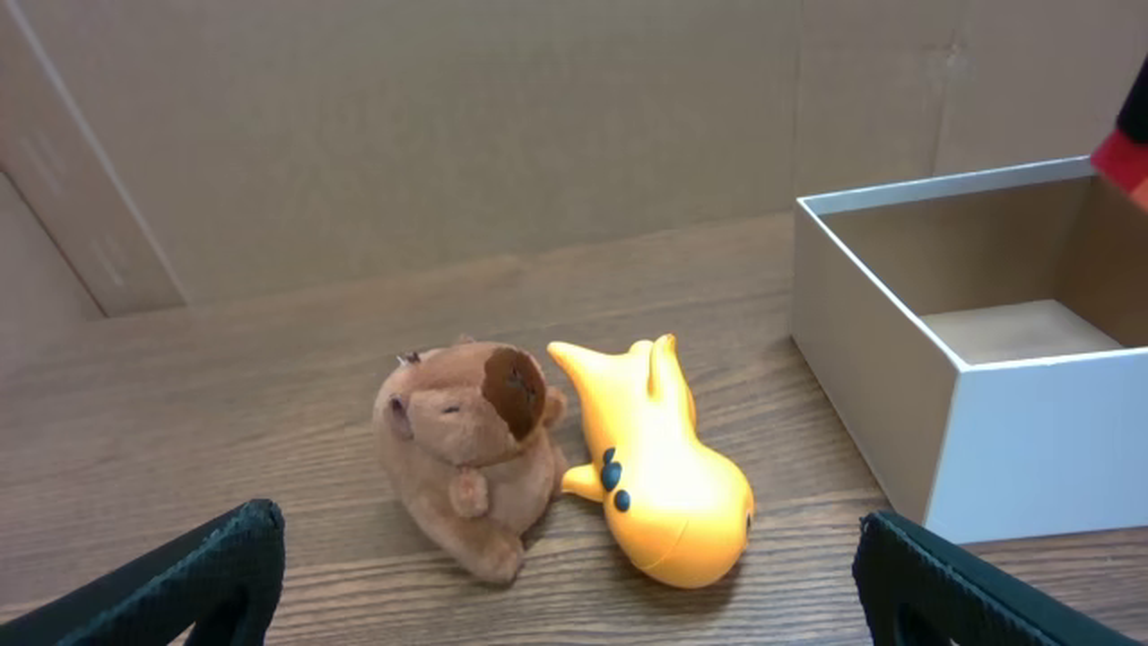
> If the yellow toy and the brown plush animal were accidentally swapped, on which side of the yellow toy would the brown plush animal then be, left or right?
Right.
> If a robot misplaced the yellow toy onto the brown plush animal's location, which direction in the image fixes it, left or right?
Right.
